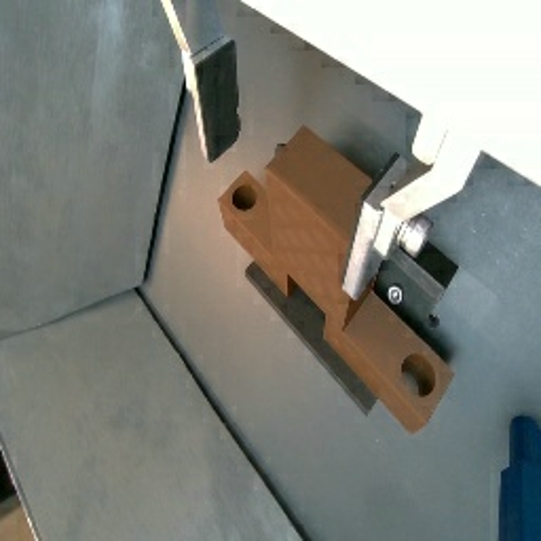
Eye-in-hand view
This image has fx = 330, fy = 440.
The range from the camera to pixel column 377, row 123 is 22 centimeters.
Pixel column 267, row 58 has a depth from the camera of 27 centimeters.
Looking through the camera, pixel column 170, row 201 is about 36 centimeters away.
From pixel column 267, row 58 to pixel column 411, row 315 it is 19 centimeters.
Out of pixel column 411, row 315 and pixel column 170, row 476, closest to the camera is pixel column 411, row 315.
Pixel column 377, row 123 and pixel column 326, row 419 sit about 18 centimeters from each other.
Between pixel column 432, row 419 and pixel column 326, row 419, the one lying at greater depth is pixel column 326, row 419.
